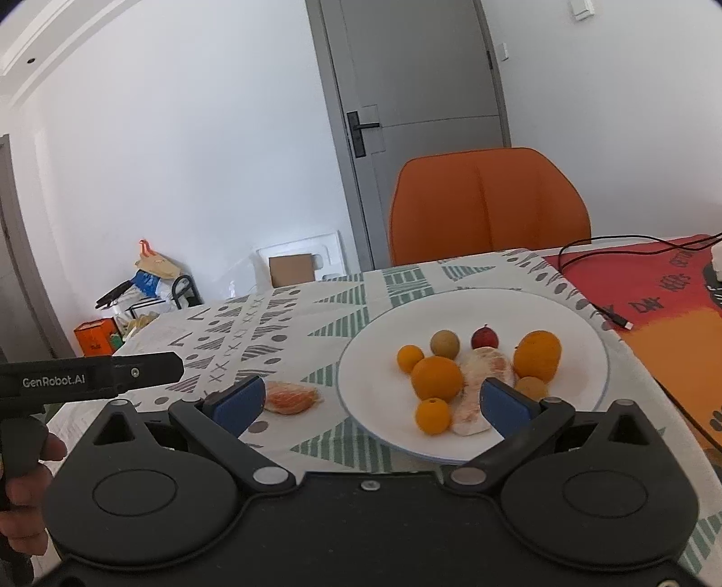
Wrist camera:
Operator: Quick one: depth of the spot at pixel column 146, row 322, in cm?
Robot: 167.7 centimetres.
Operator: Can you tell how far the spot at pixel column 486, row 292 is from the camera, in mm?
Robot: 313 millimetres.
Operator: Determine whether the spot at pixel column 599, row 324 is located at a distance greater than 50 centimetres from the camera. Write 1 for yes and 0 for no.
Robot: 0
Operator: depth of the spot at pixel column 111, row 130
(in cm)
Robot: 137.7 centimetres.
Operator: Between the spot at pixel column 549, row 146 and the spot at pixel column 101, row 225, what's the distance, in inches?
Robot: 98.6 inches.
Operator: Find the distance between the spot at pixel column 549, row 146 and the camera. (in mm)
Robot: 1112 millimetres.
